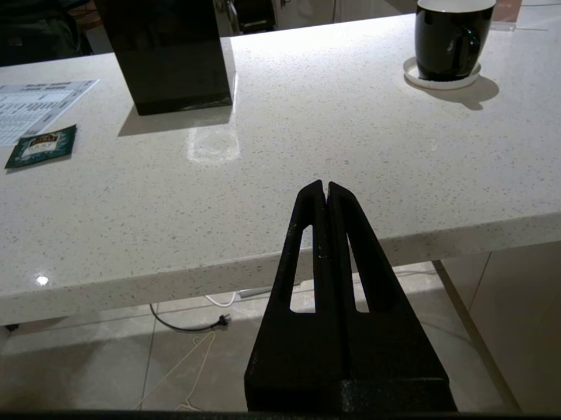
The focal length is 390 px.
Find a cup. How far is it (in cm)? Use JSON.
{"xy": [454, 21], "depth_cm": 44.6}
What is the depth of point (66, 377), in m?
1.185
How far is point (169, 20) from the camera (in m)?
0.451
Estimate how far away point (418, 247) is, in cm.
33.4
